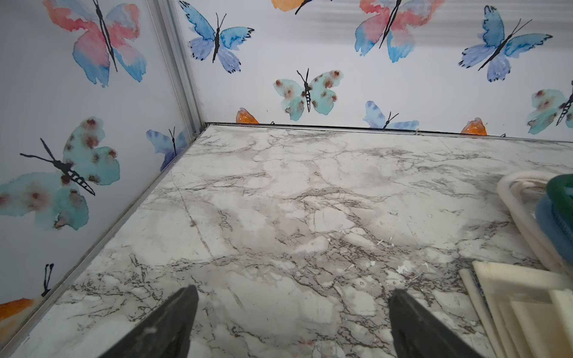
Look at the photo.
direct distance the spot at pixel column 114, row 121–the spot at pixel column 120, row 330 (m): 0.30
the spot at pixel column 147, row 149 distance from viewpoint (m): 0.40
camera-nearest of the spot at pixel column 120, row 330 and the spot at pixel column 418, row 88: spot at pixel column 120, row 330
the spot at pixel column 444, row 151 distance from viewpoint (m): 0.39
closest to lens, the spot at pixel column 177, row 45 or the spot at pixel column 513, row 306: spot at pixel column 513, row 306
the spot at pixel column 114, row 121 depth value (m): 0.33
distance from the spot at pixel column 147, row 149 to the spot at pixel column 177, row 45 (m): 0.21
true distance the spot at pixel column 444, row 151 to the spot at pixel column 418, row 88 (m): 0.14
